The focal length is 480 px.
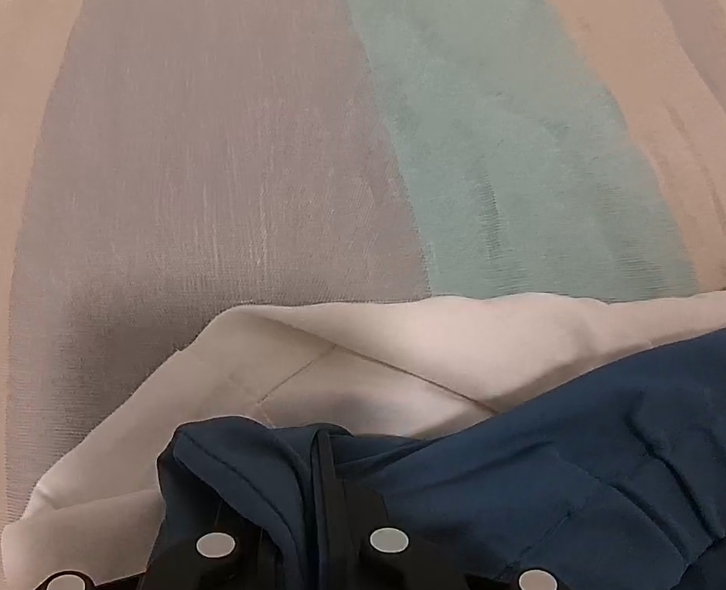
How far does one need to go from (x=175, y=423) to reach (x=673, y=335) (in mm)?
193

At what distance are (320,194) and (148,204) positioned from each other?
63mm

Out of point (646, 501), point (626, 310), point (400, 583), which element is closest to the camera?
point (400, 583)

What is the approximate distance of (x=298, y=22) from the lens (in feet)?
0.681

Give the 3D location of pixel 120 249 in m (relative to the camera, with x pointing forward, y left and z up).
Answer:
(0.153, 0.084, 0.018)

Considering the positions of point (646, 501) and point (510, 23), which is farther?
point (510, 23)

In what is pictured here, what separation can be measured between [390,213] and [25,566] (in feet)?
0.552

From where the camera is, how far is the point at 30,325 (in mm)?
137

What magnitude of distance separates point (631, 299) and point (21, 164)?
259 millimetres

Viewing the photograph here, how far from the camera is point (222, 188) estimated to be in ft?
0.550

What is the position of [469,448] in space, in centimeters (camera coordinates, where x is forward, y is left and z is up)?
(13.2, -3.2, -4.3)

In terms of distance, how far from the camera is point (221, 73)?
0.619 ft

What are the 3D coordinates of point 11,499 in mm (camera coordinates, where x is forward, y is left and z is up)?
(111, 109, -63)

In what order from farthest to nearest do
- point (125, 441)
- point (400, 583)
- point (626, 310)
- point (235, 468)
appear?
point (626, 310) > point (125, 441) > point (235, 468) > point (400, 583)

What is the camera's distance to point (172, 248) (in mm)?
155

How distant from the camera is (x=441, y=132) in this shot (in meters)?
0.192

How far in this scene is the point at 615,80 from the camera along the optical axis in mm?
226

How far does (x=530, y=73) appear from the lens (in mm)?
217

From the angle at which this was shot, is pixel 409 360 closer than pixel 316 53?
Yes

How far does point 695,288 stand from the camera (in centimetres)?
18.7

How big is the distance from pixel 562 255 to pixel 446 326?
2.77 inches

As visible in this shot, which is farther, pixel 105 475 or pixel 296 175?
pixel 296 175
